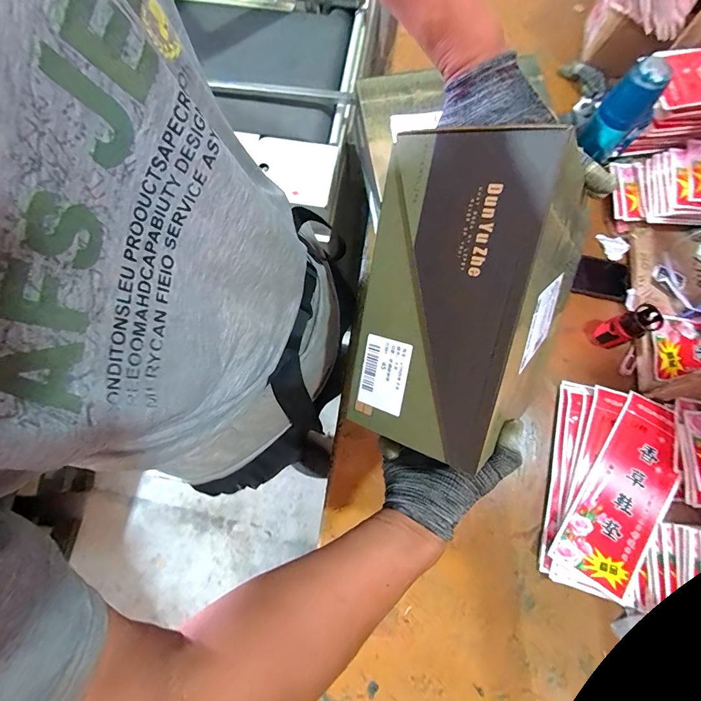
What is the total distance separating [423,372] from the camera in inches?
11.96

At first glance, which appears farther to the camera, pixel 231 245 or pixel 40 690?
pixel 231 245

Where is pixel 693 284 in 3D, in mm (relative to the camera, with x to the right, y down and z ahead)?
(621, -120, 665)

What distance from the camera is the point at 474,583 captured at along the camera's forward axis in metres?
0.58

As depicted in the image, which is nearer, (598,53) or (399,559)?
(399,559)

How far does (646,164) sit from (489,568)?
2.549 ft

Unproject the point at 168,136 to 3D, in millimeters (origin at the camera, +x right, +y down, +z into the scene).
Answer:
(-101, -119, 204)

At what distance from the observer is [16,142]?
0.15 metres

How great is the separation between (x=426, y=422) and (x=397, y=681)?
0.49 metres

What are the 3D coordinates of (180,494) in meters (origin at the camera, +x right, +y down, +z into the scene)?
(-0.632, 0.536, 1.363)

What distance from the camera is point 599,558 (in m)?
0.54

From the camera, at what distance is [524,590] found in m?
0.57

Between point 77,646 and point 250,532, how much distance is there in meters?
1.27

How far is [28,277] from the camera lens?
16.1 centimetres

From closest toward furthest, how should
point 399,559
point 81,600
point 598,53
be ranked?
point 81,600 < point 399,559 < point 598,53

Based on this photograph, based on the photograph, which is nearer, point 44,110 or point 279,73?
point 44,110

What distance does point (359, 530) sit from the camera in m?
0.33

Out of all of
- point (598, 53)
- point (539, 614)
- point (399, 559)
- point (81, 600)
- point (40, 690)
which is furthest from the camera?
point (598, 53)

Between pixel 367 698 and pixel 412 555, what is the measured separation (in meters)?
0.41

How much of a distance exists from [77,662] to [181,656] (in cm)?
7.2

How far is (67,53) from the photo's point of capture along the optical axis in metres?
0.16

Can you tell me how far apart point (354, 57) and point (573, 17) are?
568mm

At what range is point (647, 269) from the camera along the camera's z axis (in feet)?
2.17
